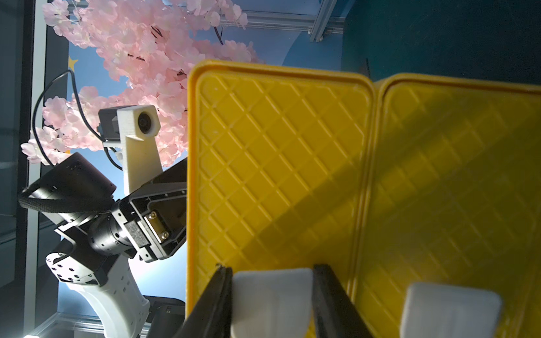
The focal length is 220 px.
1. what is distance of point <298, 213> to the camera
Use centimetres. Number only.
9.3
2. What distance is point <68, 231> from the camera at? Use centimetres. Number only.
26.5
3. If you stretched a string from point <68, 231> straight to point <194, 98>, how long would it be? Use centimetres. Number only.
30.0
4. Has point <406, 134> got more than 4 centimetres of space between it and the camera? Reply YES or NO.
YES
